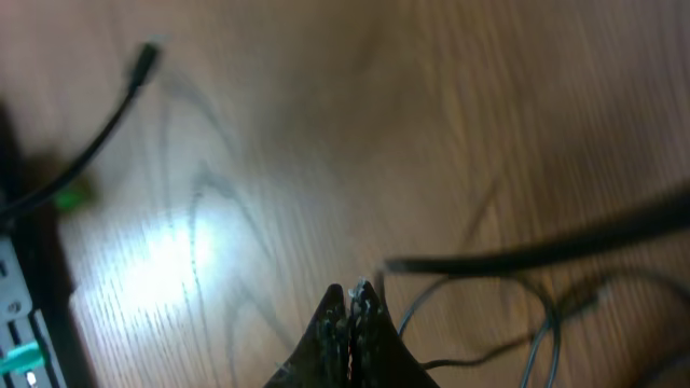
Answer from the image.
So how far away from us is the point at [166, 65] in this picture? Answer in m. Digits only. 0.317
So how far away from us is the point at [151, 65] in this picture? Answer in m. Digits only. 0.317
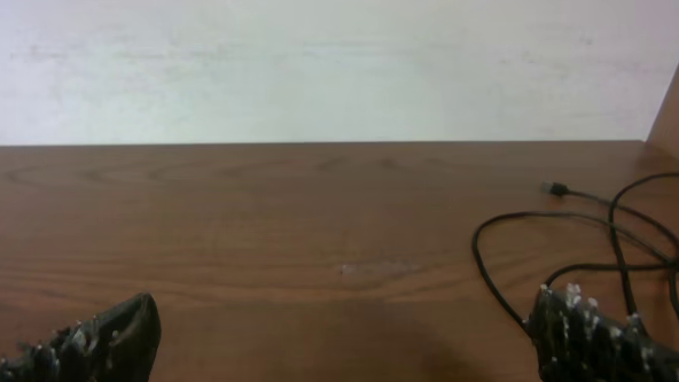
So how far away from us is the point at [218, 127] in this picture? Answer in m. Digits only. 0.600
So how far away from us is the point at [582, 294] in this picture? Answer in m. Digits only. 0.336
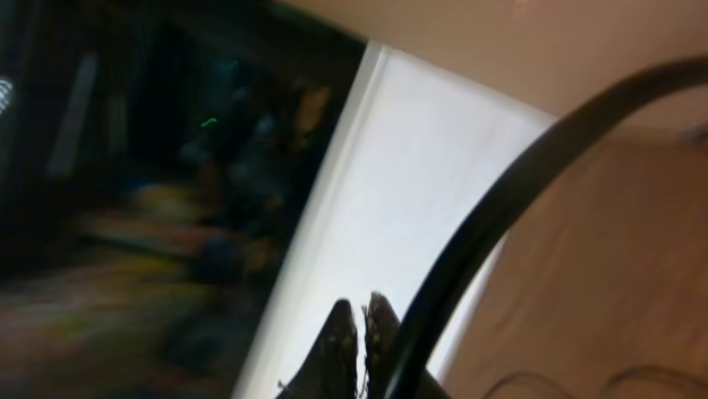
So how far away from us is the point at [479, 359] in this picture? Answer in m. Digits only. 0.694
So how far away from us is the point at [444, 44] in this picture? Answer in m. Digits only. 0.498
